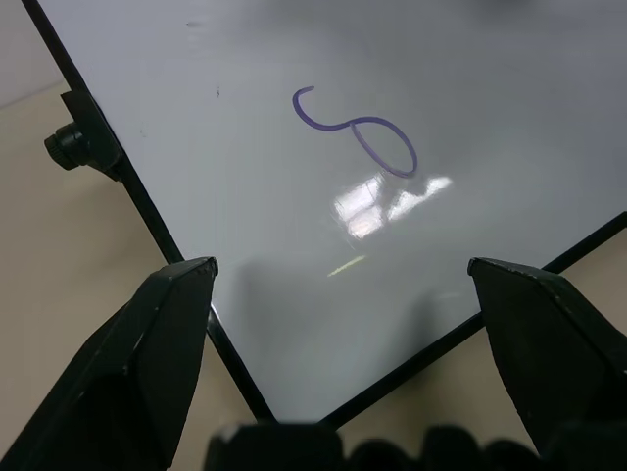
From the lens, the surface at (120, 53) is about 14.1 centimeters away.
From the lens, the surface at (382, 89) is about 14.5 centimeters away.
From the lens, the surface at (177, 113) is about 13.8 centimeters away.
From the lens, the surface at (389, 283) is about 12.8 centimeters away.
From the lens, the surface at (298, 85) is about 14.3 centimeters away.
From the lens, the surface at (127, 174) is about 13.4 centimeters away.
